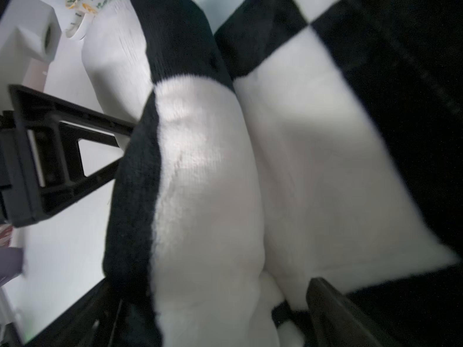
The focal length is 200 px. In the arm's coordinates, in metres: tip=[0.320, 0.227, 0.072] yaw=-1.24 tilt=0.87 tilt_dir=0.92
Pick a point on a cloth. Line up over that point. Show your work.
Cloth: pixel (306, 160)
Spot straight below the gripper: (212, 287)
Error right in the image ≈ 0.039 m
Error up in the image ≈ 0.066 m
Image right, in the arm's axes = (cos(yaw), sin(yaw)) = (cos(-1.24), sin(-1.24)) = (0.325, -0.946)
Image up, in the arm's axes = (-sin(yaw), cos(yaw)) = (0.946, 0.325)
Move = error right * image right + error up * image up = 0.039 * (0.325, -0.946) + 0.066 * (0.946, 0.325) = (0.075, -0.015) m
Target = tip + move = (0.320, 0.227) + (0.075, -0.015) = (0.395, 0.212) m
Length of the move = sqrt(0.075^2 + (-0.015)^2) = 0.076 m
Already lined up (within 0.02 m)? 0.076 >= 0.02, so no
